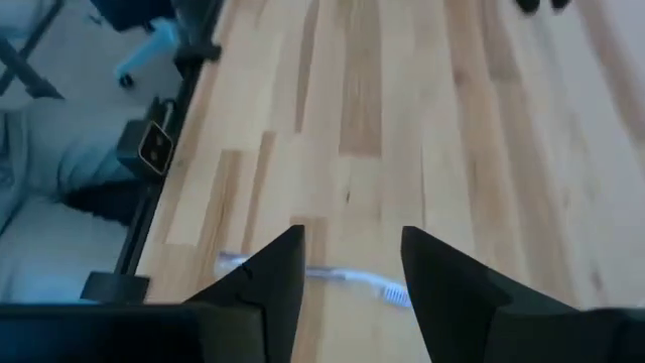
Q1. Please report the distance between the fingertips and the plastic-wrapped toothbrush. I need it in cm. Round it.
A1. around 20cm

